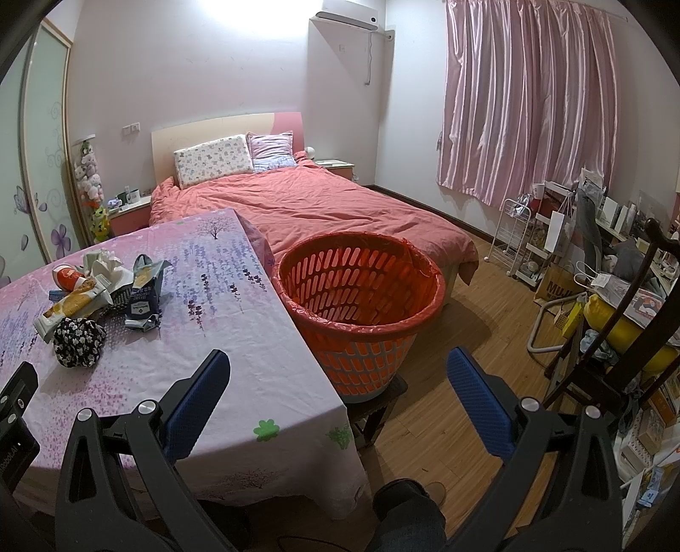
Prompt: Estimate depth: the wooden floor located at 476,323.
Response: 4.2 feet

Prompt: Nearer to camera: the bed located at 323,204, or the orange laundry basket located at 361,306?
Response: the orange laundry basket

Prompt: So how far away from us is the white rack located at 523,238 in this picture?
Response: 5.0 feet

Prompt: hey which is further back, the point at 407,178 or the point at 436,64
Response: the point at 407,178

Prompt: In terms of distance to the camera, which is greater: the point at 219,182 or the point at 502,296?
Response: the point at 219,182

